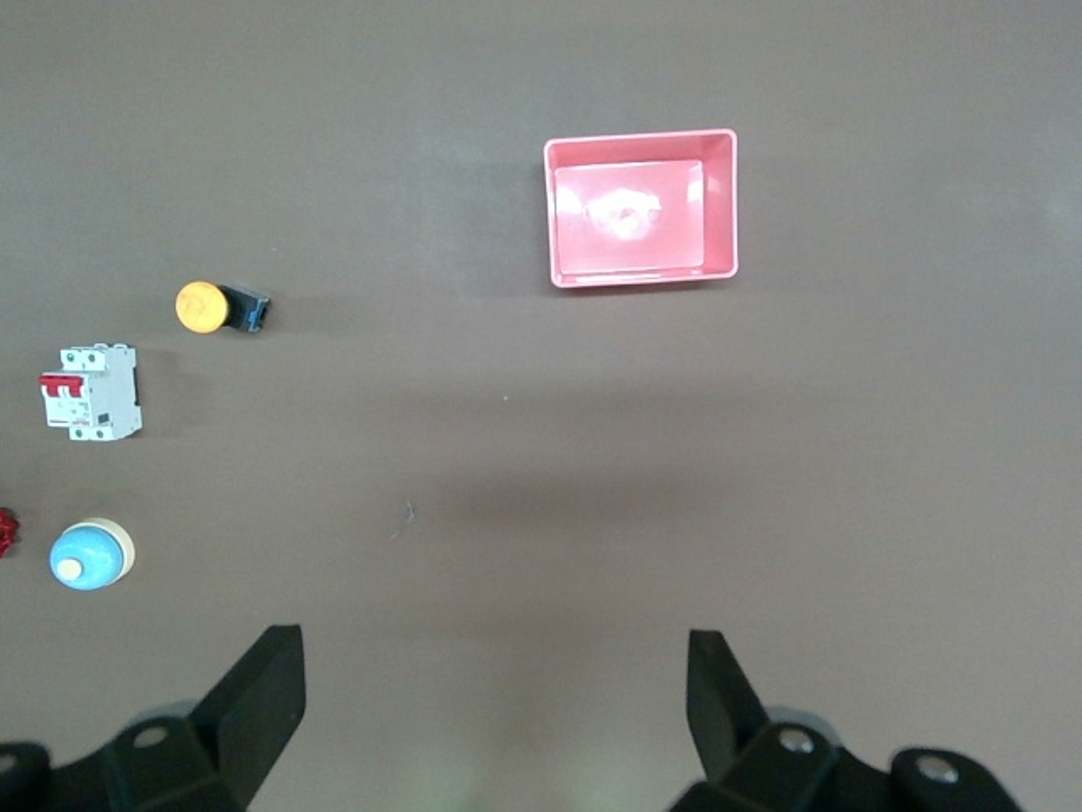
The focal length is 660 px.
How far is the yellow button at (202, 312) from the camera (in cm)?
50.5
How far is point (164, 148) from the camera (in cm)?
54.7
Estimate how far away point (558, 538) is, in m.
0.614
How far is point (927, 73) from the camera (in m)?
0.544
